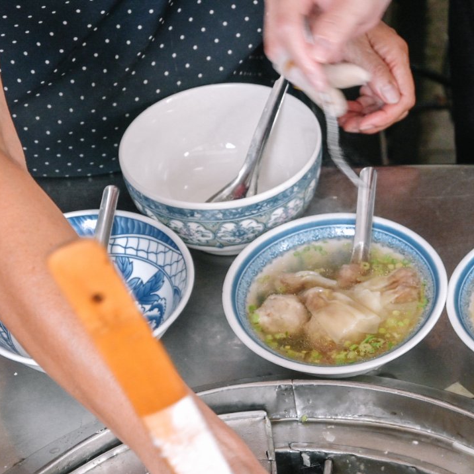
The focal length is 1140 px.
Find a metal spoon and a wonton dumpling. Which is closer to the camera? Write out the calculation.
Metal spoon: pixel (254, 149), depth ≈ 87.9 cm
Wonton dumpling: pixel (336, 318), depth ≈ 77.7 cm
Comparison: 77.7 < 87.9
Closer: wonton dumpling
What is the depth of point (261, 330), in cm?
78.2
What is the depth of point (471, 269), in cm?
79.5
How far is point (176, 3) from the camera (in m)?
0.91
